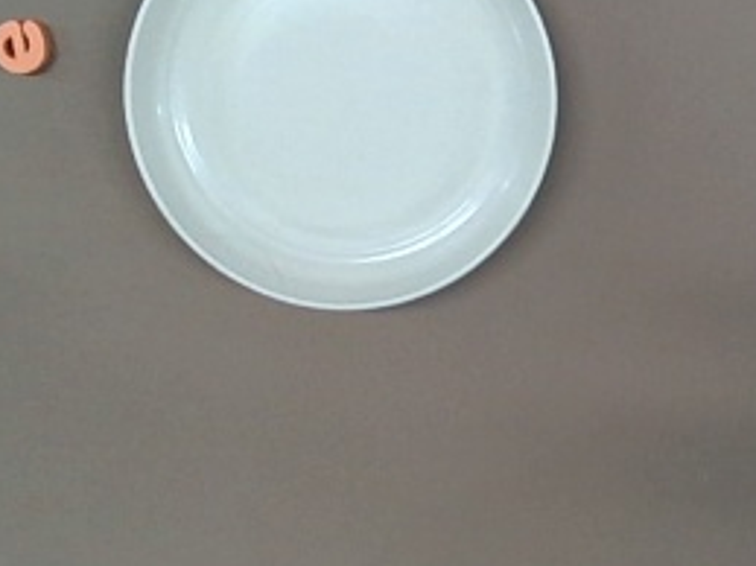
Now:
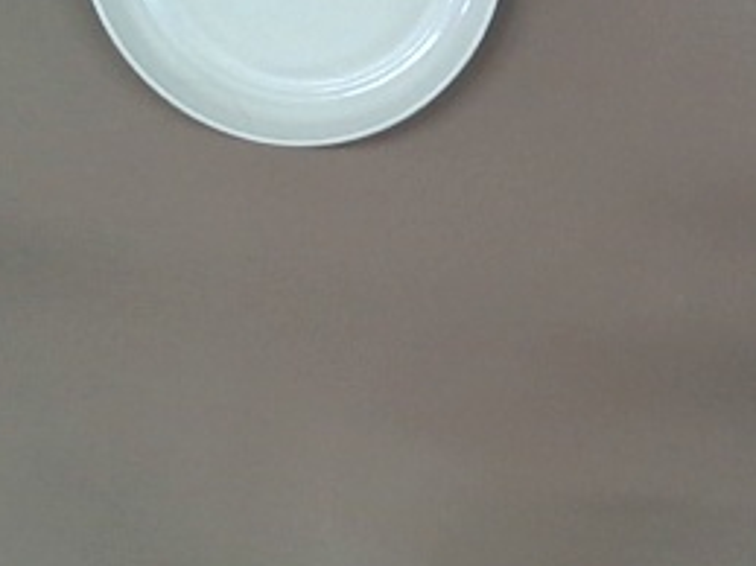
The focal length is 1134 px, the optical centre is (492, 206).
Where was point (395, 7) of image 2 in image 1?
[437, 174]
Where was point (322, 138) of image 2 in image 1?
[355, 302]
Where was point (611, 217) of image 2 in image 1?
[641, 394]
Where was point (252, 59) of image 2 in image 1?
[289, 218]
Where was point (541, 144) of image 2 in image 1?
[575, 317]
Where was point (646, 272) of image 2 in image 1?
[673, 451]
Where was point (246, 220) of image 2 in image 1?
[269, 377]
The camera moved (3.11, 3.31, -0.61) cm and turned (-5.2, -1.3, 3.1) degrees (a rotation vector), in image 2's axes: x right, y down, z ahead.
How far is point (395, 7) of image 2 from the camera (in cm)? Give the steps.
In image 1: (437, 174)
Lens distortion: small
With the camera's turn undone = (437, 174) rotated by (5.2, 1.3, -3.1) degrees = (458, 73)
Disparity in y = 73 - 7 = 66 px
Pixels from centre = 73 - 206 = -133 px
Depth = (focal length * move down - pixels from centre * move ahead) / disparity = (1134 * 3.31 - (-133) * (-0.61)) / 66 = (3753.54 - 81.13) / 66 = 3672.41 / 66 = 55.6 cm
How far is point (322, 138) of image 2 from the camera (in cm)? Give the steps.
In image 1: (355, 302)
Lens distortion: small
With the camera's turn undone = (355, 302) rotated by (5.2, 1.3, -3.1) degrees = (384, 205)
Disparity in y = 205 - 138 = 67 px
Pixels from centre = 205 - 206 = -1 px
Depth = (focal length * move down - pixels from centre * move ahead) / disparity = (1134 * 3.31 - (-1) * (-0.61)) / 67 = (3753.54 - 0.61) / 67 = 3752.93 / 67 = 56.0 cm
